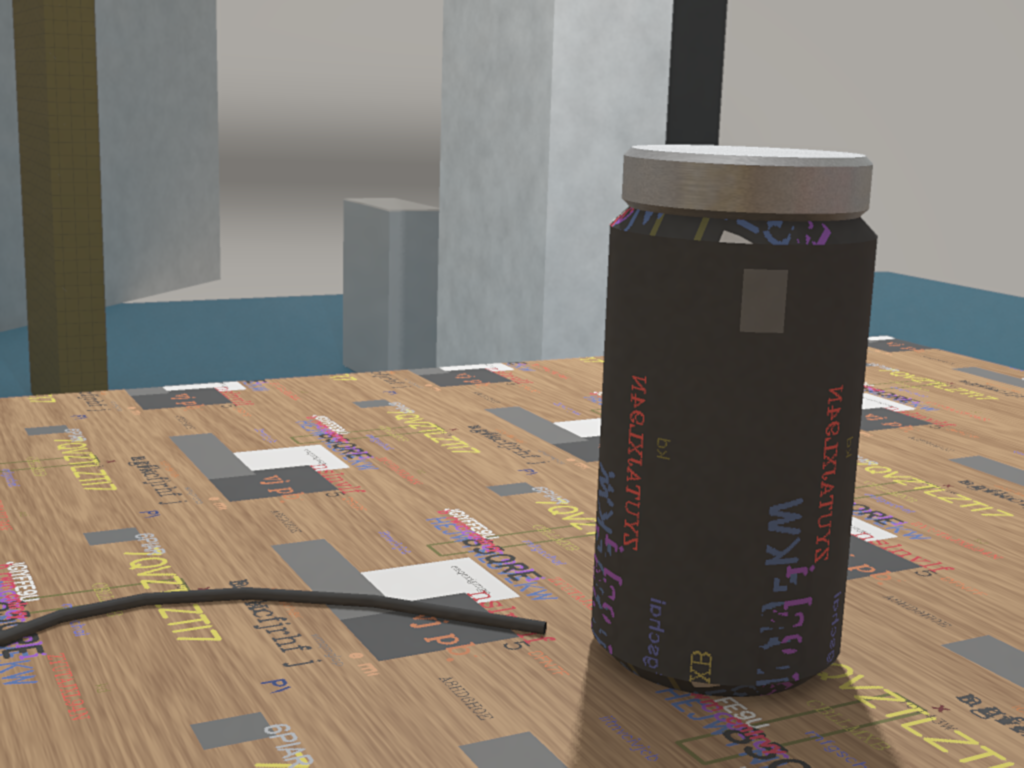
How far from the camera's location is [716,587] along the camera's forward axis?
0.330 m

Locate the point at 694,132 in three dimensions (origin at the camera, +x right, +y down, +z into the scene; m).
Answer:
(0.470, -0.648, 3.428)

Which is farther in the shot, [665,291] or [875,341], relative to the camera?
[875,341]

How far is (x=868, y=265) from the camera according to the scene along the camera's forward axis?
32.8 centimetres

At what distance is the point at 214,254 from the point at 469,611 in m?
5.266

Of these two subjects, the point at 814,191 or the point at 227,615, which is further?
the point at 227,615

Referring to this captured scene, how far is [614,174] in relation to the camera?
208.3 cm

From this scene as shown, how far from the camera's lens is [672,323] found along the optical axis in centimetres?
32.2

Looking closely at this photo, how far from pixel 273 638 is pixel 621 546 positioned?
10.2cm

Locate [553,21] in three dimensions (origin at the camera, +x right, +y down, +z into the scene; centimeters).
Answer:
(6.2, -54.0, 198.4)

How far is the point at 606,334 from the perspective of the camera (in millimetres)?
347

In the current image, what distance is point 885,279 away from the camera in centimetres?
620.2

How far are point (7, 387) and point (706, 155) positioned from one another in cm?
347.8

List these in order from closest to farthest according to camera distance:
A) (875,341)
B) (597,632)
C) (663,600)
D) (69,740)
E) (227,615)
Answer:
(69,740) → (663,600) → (597,632) → (227,615) → (875,341)

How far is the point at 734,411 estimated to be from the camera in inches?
12.61

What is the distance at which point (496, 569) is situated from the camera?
0.428m

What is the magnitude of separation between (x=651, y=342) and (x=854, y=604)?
133 mm
